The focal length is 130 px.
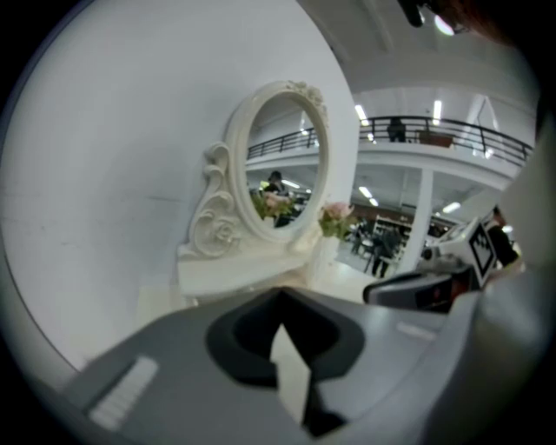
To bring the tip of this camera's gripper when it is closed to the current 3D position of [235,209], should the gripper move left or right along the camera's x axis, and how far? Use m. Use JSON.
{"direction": "left", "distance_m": 0.131}

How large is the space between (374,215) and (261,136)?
6.195 metres

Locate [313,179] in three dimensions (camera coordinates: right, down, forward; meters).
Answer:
(0.174, -0.220, 0.638)

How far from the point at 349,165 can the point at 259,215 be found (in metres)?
0.876

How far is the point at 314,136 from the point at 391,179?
11.384ft

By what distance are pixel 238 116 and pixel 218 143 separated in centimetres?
10.4

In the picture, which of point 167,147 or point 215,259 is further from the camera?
point 215,259

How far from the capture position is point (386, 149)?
202.0cm

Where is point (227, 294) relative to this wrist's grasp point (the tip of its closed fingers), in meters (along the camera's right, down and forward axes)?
(-0.128, 0.112, 0.159)

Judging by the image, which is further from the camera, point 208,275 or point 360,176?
point 360,176

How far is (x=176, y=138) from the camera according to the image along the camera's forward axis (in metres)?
0.236

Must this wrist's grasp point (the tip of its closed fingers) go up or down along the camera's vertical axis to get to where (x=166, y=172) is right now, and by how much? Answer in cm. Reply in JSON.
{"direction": "up", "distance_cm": 17.3}

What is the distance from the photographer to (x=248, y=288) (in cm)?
30.9

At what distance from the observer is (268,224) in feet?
1.586

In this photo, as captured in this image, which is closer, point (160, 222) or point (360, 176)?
point (160, 222)

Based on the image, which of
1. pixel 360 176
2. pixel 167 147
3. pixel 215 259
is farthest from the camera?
pixel 360 176

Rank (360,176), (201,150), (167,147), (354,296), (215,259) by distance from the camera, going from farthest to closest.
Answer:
(360,176) → (354,296) → (215,259) → (201,150) → (167,147)

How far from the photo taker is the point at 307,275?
0.484m

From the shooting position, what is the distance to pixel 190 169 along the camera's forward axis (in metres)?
0.282

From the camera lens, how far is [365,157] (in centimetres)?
242.9

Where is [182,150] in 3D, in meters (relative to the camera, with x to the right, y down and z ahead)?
(-0.236, -0.177, 0.255)

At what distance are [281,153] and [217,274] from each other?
457 millimetres

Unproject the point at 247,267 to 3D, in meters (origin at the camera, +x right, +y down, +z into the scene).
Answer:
(-0.095, 0.133, 0.372)

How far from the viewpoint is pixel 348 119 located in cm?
77.6

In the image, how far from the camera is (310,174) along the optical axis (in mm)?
613

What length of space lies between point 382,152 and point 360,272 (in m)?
2.815

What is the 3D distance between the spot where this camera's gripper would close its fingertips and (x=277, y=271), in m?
0.295
